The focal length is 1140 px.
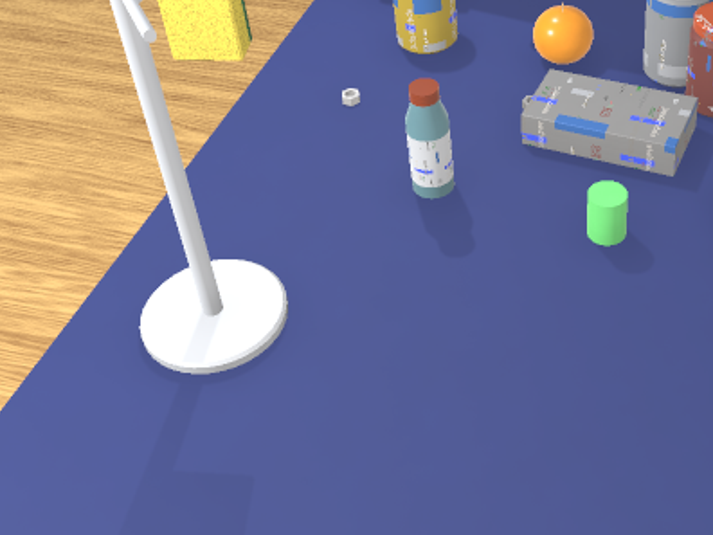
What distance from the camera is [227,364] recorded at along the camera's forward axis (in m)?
1.03

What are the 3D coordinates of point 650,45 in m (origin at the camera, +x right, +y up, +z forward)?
(0.328, 0.246, 1.236)

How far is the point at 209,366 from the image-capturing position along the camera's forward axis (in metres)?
1.03

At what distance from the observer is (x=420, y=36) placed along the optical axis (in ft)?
4.38

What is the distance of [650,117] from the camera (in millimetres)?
1160

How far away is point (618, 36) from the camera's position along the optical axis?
1340 millimetres

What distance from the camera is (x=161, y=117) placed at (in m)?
0.92

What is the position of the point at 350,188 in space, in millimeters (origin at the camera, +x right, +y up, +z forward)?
(-6, 84, 1200)

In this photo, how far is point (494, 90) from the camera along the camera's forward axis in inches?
50.85

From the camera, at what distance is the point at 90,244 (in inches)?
91.73

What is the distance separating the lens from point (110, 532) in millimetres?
939

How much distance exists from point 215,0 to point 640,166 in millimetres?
490

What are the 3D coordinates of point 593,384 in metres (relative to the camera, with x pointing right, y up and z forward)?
(0.203, -0.100, 0.977)
